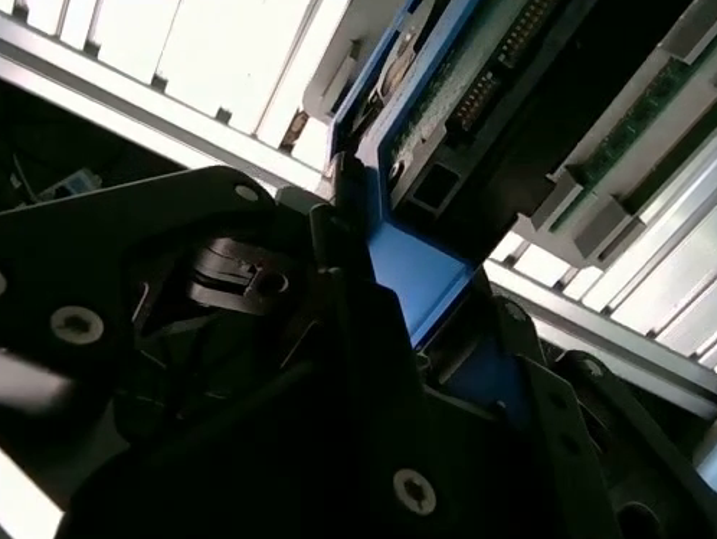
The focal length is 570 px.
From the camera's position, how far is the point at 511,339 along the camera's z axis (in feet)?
0.381

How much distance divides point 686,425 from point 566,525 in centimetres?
44.7

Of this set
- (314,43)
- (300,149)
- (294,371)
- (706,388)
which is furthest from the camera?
(706,388)

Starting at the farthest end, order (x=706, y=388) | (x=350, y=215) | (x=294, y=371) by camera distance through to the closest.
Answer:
1. (x=706, y=388)
2. (x=350, y=215)
3. (x=294, y=371)

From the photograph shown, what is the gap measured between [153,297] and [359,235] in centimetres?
4.4

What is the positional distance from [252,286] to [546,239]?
27.6 cm

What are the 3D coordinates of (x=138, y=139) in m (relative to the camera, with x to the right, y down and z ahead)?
(-0.130, -0.077, 0.330)

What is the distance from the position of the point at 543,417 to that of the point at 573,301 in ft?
1.035

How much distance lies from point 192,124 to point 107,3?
0.247 feet

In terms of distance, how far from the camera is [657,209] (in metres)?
0.347

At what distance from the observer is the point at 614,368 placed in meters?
0.411

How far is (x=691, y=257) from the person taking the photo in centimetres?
36.5

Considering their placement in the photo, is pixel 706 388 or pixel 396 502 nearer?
pixel 396 502

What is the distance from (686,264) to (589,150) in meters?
0.113

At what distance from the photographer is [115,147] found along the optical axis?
118.1 cm

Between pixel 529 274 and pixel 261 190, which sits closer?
pixel 261 190

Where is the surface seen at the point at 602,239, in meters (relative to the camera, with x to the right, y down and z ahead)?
(0.139, -0.017, 0.326)

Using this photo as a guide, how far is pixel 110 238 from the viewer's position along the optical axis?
0.083 meters

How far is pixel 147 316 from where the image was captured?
9.8 centimetres

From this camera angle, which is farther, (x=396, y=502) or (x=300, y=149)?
(x=300, y=149)

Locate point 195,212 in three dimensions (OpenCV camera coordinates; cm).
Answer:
(-2.9, -1.0, 9.8)

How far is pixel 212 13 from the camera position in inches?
11.60

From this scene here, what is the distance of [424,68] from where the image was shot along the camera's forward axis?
146mm
